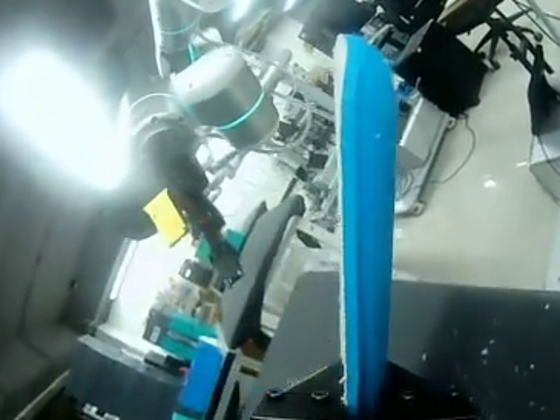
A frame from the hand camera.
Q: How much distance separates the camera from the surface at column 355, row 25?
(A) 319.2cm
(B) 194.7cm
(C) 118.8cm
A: B
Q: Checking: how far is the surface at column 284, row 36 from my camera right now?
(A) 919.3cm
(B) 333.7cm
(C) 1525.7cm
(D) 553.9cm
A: D
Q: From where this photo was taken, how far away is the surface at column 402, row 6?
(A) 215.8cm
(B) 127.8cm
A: A
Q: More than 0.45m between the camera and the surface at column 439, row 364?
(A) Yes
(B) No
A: B
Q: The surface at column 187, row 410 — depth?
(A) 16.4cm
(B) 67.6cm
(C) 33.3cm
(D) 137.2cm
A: D
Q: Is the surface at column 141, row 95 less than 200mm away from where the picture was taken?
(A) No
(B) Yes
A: A
